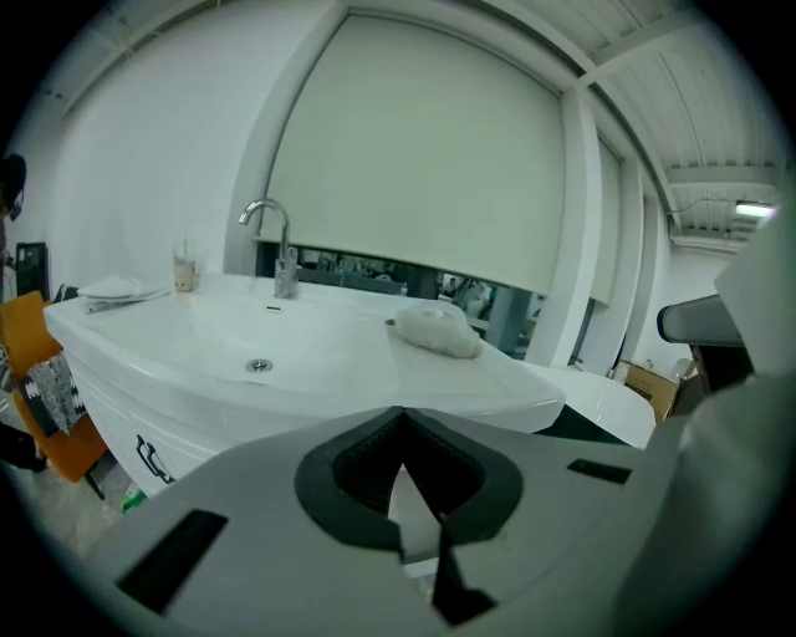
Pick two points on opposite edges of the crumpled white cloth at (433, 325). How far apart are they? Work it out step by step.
Real span ≈ 18.1 cm
Edges: (395, 313), (482, 340)
Apparent span = √((482 − 395)² + (340 − 313)²) = 91 px
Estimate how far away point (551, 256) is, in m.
0.913
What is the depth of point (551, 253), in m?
0.906
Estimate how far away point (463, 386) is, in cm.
24.1
